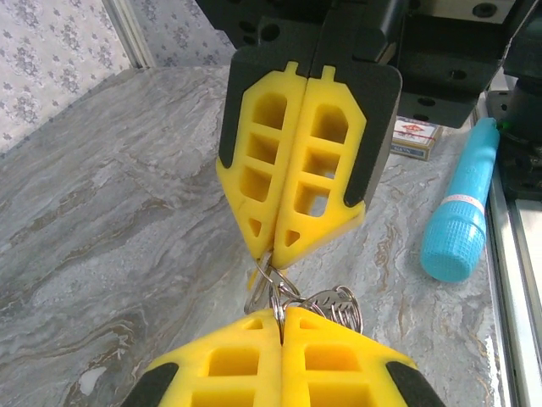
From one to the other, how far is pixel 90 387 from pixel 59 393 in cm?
2.5

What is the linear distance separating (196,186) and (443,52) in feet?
1.14

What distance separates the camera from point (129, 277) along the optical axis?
12.93 inches

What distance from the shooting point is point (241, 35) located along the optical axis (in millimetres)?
124

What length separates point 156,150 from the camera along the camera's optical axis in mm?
488

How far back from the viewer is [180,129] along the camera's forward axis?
0.52 m

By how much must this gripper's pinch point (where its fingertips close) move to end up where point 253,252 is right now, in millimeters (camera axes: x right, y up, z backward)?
(-9, 19, -21)

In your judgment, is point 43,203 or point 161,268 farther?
point 43,203

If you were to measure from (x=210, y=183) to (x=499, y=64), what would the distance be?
0.35m

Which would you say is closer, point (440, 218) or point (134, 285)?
point (440, 218)

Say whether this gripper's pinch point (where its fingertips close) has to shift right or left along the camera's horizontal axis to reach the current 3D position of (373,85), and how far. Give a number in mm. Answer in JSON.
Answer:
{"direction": "right", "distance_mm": 25}

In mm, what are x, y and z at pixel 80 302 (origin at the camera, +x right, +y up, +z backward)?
(-188, -95, -317)

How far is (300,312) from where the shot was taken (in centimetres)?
8.6

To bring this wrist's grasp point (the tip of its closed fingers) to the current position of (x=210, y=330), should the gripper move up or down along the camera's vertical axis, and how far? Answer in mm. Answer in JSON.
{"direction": "down", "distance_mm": 70}

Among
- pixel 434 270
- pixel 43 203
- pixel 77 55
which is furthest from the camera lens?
pixel 77 55

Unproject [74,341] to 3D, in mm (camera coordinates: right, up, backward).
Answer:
(-176, -120, -288)

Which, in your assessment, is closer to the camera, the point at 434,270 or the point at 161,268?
the point at 434,270

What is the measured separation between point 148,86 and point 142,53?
0.711 ft

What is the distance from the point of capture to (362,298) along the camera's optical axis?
273 millimetres

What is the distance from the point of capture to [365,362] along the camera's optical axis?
6.3 centimetres

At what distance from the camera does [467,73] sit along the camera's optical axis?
108 mm

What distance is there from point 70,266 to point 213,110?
31.8cm

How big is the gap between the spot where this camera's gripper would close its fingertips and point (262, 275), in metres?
0.02

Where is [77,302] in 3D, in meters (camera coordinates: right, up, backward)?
(-0.191, -0.095, -0.318)

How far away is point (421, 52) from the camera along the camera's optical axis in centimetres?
10.6

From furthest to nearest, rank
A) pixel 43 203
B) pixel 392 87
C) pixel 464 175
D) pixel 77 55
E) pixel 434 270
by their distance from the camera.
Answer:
1. pixel 77 55
2. pixel 43 203
3. pixel 464 175
4. pixel 434 270
5. pixel 392 87

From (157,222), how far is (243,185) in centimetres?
29.5
